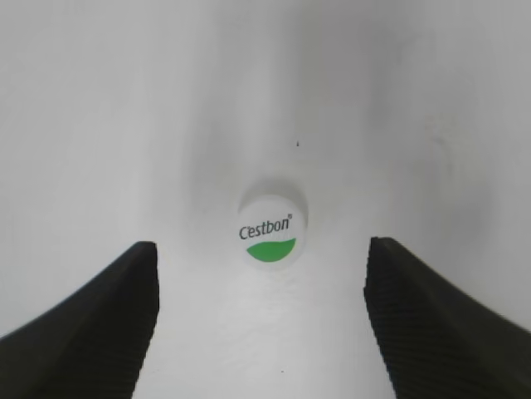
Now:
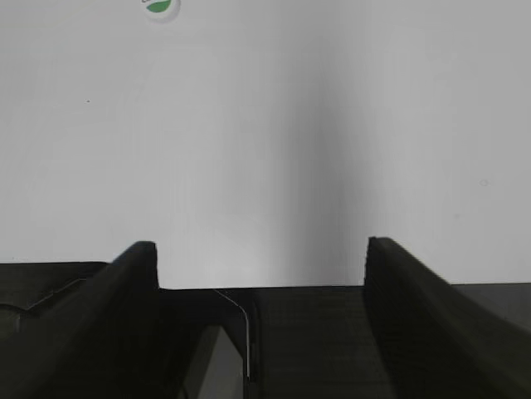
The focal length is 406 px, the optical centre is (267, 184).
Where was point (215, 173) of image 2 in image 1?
out of view
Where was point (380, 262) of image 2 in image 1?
on the gripper
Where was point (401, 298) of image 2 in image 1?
on the gripper
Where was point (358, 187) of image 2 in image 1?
out of view
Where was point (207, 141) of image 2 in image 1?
out of view
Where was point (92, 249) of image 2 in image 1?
out of view
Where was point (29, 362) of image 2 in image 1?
on the gripper
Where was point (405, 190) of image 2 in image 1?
out of view
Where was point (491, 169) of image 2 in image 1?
out of view
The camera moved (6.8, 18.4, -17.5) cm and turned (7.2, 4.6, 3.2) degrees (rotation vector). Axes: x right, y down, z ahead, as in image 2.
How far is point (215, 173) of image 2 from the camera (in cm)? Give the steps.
Match in image 1: out of view, so can't triangulate
Estimated depth ~ 33.9 cm
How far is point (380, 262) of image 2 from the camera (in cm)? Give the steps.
Match in image 1: it moves with the camera, so can't triangulate
Estimated depth ~ 10.6 cm
